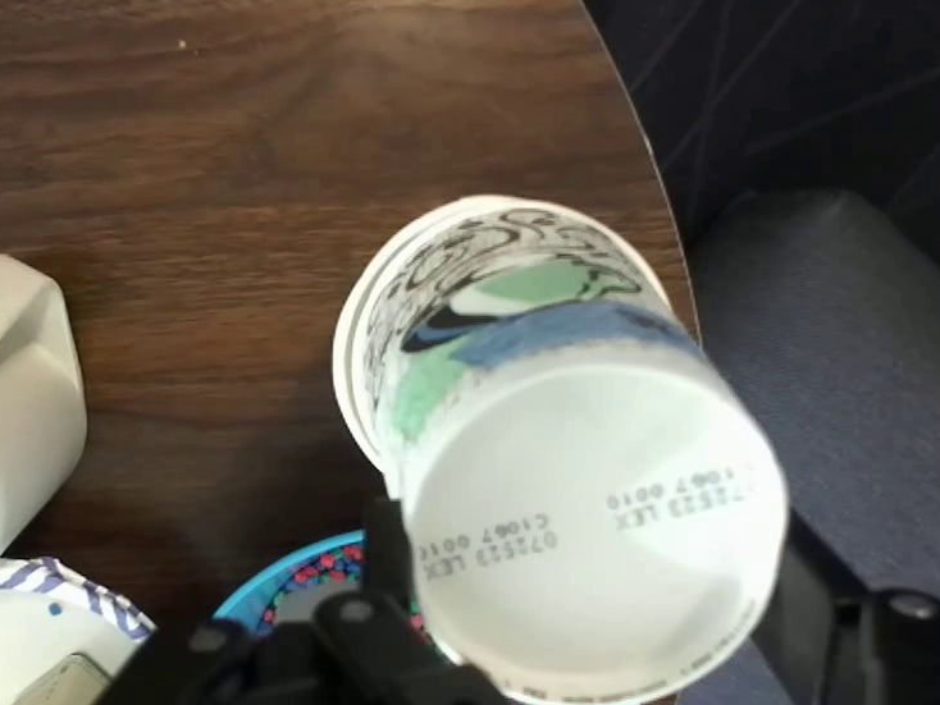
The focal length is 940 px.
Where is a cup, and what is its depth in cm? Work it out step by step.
Position in the image: (557, 434)
Edges: (402, 511), (724, 382)
Span in the image = √((724 - 402)² + (511 - 382)²) = 347 px
Real span ≈ 5.5 cm
Depth = focal length · real span / span in the image = 940 · 5.5 / 347 = 14.9 cm
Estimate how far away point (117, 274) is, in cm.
35.7
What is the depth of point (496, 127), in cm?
34.8
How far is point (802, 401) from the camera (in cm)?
110.8
